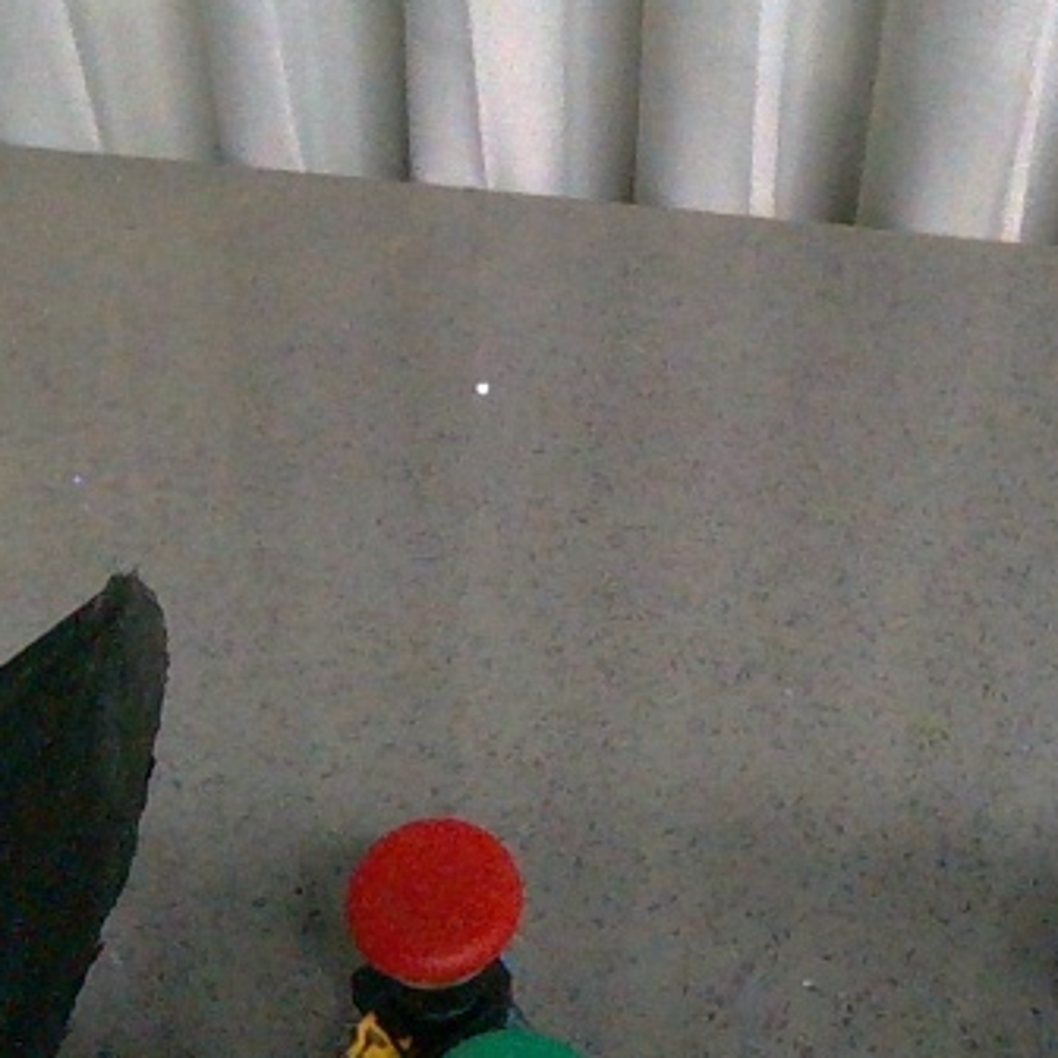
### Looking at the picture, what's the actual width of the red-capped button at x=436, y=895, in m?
Somewhere near 0.037 m.

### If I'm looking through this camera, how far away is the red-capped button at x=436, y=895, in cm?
Depth: 26.8 cm.

